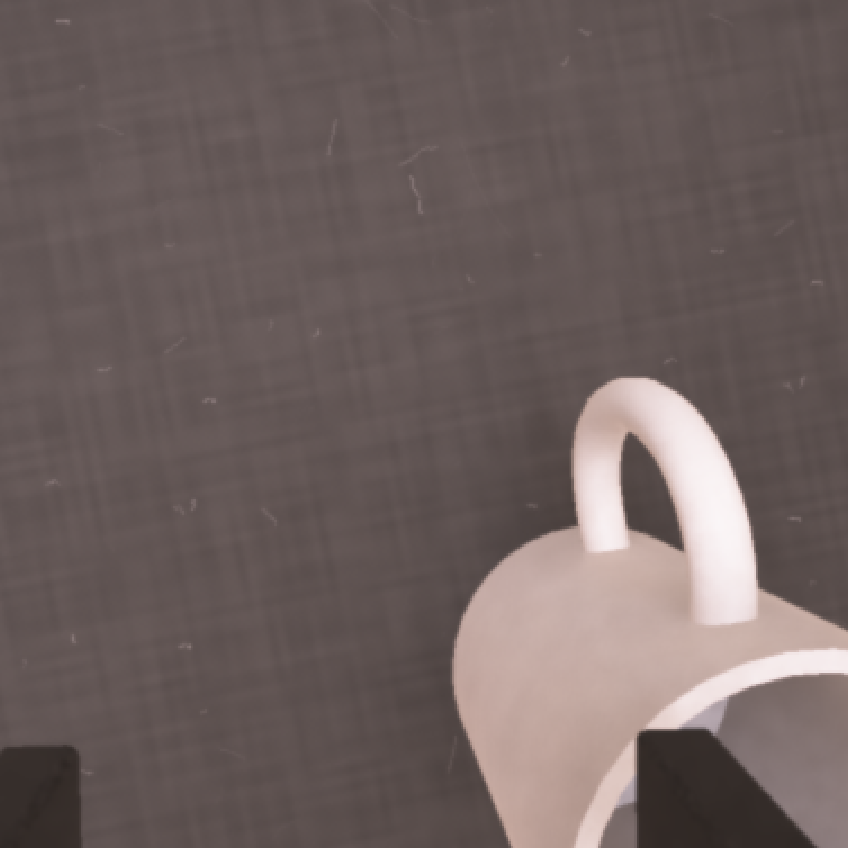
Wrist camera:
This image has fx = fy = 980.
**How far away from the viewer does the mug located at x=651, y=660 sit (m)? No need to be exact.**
About 0.14m from the camera.

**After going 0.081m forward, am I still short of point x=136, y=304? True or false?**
true

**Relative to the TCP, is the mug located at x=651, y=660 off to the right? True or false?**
true

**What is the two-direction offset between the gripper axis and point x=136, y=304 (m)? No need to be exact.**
Move 0.05m left and 0.06m up.

